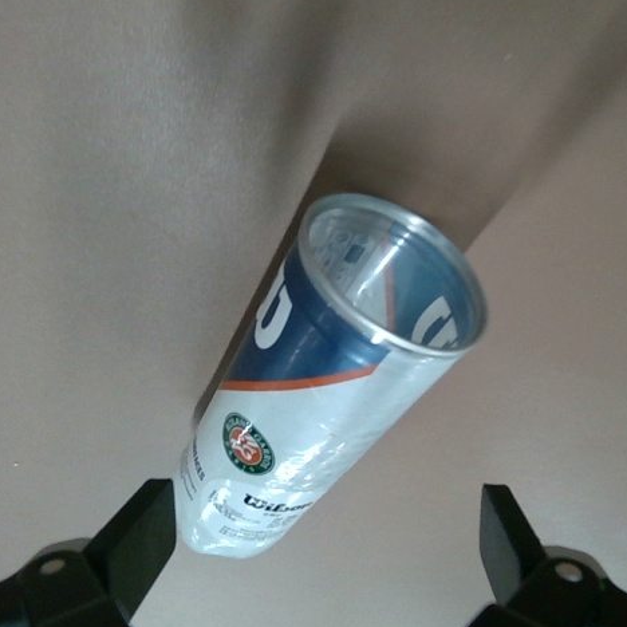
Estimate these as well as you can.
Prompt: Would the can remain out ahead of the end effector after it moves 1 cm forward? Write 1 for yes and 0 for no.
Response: 1

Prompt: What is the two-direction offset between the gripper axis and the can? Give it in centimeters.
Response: 1.4 cm to the left, 3.4 cm up

